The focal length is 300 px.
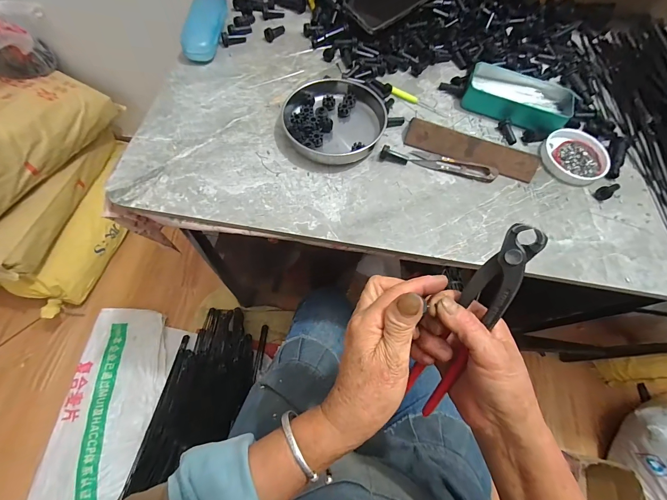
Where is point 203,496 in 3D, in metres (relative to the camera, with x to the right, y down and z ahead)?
(-0.093, 0.176, 0.216)

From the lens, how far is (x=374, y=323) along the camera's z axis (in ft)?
0.78

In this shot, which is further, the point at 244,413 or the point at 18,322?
the point at 18,322

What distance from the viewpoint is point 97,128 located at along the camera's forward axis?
3.169ft

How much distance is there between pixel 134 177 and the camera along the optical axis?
0.38 meters

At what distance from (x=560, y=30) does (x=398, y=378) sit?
0.71 meters

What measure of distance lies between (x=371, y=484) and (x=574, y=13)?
888 mm

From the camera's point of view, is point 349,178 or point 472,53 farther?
point 472,53

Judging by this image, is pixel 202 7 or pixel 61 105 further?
pixel 61 105

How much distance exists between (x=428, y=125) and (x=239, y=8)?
0.40 m

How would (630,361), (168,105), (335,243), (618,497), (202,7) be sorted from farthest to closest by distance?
(630,361), (618,497), (202,7), (168,105), (335,243)

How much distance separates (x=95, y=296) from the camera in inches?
41.98

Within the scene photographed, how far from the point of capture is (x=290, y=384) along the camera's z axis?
1.506 ft

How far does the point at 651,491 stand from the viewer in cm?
86.4

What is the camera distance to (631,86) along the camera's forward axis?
0.51 meters

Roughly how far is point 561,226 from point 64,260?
127.8 centimetres

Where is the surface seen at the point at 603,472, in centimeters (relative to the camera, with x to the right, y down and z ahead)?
(78.3, 64.4, 88.0)

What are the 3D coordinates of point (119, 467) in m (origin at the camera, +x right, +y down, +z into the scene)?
(-0.614, 0.627, 0.872)

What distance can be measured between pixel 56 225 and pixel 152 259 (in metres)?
0.29

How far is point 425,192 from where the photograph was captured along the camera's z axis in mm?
404

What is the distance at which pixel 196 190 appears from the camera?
1.244 ft

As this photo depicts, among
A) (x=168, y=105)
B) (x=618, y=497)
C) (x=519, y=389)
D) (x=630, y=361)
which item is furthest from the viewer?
(x=630, y=361)

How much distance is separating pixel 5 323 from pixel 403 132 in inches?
55.38
